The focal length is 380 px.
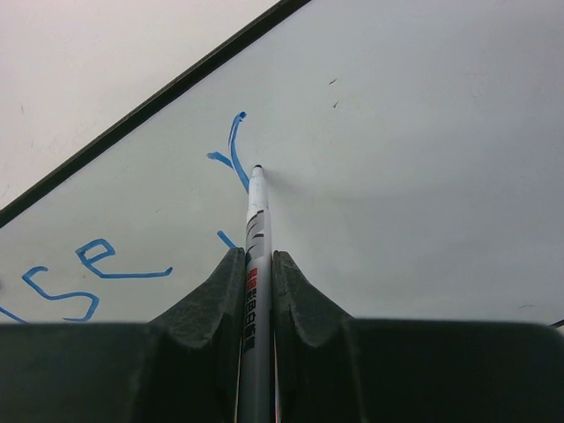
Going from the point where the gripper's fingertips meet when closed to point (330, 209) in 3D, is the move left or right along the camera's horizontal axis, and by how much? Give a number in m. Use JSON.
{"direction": "right", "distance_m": 0.034}

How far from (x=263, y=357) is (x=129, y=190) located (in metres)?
0.114

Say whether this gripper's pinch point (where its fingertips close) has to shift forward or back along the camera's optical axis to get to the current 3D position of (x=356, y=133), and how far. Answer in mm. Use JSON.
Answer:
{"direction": "forward", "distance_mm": 26}

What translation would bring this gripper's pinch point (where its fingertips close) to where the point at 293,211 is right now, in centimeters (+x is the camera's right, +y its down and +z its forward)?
(1.5, -1.8, 4.5)

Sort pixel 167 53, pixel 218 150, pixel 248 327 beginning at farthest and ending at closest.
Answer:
pixel 167 53 > pixel 218 150 > pixel 248 327

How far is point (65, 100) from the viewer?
0.512 meters

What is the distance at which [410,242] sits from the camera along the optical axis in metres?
0.219

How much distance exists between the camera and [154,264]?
201mm

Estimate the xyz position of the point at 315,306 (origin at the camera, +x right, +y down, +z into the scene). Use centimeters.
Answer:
(0.8, 2.2, 8.9)

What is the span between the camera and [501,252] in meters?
0.234

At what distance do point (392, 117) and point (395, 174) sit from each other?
30 millimetres

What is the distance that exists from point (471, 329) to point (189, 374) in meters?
0.031

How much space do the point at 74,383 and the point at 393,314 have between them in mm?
247

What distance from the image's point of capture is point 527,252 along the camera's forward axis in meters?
0.238

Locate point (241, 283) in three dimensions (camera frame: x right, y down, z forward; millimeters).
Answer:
(-12, 20, 107)

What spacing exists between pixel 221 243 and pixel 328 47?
0.107 m

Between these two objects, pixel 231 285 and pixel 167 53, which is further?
pixel 167 53

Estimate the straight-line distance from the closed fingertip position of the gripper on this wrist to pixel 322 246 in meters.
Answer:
0.069

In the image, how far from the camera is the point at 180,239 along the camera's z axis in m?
0.194

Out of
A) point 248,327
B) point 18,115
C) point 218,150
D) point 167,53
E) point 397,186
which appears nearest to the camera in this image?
point 248,327

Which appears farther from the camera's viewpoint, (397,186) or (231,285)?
(397,186)

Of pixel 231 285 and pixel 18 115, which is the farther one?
pixel 18 115

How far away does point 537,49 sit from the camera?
0.539 ft

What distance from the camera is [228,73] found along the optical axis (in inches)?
6.03

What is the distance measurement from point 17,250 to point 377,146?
0.184 m

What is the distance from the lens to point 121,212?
0.181 meters

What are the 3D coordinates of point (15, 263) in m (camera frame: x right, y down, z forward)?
(-0.137, 0.027, 0.189)
